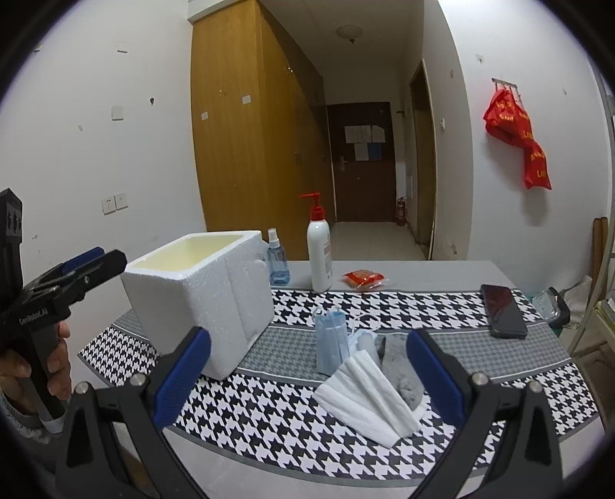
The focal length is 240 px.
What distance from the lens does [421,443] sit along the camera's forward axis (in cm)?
16.8

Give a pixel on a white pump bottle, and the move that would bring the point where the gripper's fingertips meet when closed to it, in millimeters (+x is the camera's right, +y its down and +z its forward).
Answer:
[320,253], offset (23, -50, 326)

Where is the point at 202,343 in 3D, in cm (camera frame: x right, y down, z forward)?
(-5.0, 3.9, 9.9)

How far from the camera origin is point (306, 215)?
2337mm

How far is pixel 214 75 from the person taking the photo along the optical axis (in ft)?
4.007

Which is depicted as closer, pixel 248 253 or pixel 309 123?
pixel 248 253

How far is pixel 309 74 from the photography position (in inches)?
91.29

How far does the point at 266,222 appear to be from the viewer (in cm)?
160.7

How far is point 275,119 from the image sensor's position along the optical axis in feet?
4.973

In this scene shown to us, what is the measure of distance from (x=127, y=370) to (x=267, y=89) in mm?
1753

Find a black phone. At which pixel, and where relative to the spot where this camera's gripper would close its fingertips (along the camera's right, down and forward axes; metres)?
[502, 310], offset (0.356, 0.054, 0.186)

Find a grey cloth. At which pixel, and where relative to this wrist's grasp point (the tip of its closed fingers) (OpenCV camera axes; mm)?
[402,367], offset (112, 91, 118)

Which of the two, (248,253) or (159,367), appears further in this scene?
(248,253)

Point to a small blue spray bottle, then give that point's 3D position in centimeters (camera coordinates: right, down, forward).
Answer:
[278,261], at (-6.8, 0.1, 52.9)

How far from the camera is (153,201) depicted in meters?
1.202

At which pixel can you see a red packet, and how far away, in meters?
[363, 278], 0.477 meters

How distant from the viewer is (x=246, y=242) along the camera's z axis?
1.077 ft

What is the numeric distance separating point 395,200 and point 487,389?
402.7 centimetres

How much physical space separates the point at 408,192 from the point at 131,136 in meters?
3.466

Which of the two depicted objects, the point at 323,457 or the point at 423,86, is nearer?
the point at 323,457

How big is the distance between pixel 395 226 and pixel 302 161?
6.783ft

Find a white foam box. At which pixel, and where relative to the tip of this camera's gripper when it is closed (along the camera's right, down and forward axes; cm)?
[204, 296], offset (-11.9, 0.3, 11.9)

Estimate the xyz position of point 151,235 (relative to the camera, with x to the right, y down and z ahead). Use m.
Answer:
(-0.960, -0.155, 1.205)
